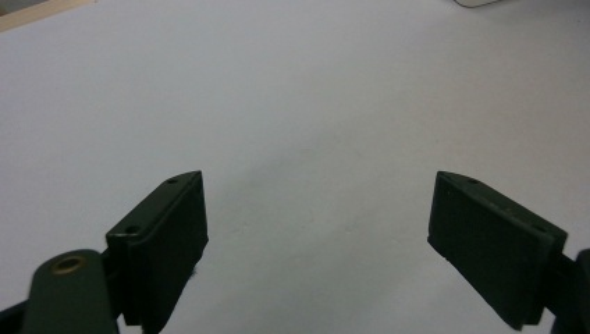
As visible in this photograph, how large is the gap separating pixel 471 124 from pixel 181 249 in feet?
0.67

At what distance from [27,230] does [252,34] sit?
22.9cm

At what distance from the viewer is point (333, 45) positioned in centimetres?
26.5

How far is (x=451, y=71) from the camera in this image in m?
0.23

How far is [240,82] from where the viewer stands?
0.25 metres

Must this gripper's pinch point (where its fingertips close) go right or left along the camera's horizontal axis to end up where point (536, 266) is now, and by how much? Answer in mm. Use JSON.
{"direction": "right", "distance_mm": 44}

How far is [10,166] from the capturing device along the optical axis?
0.21 meters

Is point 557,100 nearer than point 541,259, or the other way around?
point 541,259

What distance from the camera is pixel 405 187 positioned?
0.18 meters

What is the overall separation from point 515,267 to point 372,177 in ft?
0.39

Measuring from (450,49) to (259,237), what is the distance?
0.22 m

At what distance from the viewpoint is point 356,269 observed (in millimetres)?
160

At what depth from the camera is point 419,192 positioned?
0.18 metres

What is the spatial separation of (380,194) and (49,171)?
0.23 metres

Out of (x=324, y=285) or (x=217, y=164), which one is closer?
(x=324, y=285)

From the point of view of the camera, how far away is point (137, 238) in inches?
2.54

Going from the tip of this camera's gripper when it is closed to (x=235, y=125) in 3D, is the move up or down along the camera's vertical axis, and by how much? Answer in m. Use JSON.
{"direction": "up", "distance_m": 0.038}

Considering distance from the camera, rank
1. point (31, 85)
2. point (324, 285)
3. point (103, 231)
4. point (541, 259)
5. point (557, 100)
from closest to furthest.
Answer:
point (541, 259), point (324, 285), point (103, 231), point (557, 100), point (31, 85)

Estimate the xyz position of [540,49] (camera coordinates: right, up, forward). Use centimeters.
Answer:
(19.8, 9.5, 24.2)

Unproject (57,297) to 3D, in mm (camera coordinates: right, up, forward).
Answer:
(-43, -23, 54)

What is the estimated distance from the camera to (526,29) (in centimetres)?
25.6

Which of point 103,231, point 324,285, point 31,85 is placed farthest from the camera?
point 31,85

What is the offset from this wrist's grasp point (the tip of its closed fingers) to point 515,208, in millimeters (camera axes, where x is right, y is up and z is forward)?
(46, -3, -38)

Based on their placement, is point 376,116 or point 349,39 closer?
point 376,116

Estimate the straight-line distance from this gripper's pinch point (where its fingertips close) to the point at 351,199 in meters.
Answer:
0.07

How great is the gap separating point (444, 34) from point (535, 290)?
253mm

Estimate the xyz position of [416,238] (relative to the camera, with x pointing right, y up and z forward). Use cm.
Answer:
(6.7, -3.9, 16.6)
